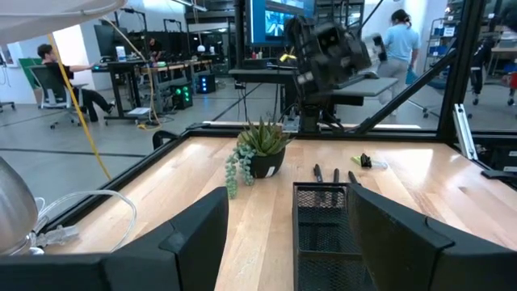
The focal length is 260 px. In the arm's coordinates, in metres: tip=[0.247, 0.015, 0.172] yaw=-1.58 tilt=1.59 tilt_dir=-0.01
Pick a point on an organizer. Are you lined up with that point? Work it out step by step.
Organizer: at (328, 230)
Where the gripper would land if lowered straight down: below the picture
Gap right in the picture ≈ 0.082 m
Gap up in the picture ≈ 0.215 m
Picture right, in the arm's axes = (cos(yaw), sin(yaw)) = (cos(-1.58), sin(-1.58)) = (-0.009, -1.000)
Picture up, in the arm's axes = (-sin(yaw), cos(yaw)) = (1.000, -0.009)
Move = gap right × picture right + gap up × picture up = 0.082 × (-0.009, -1.000) + 0.215 × (1.000, -0.009) = (0.214, -0.084) m
New position = tip + move = (0.247, 0.015) + (0.214, -0.084) = (0.461, -0.069) m
Length of the move = √(0.214² + (-0.084)²) = 0.230 m
Lined up (within 0.02 m)? 0.230 ≥ 0.02, so no
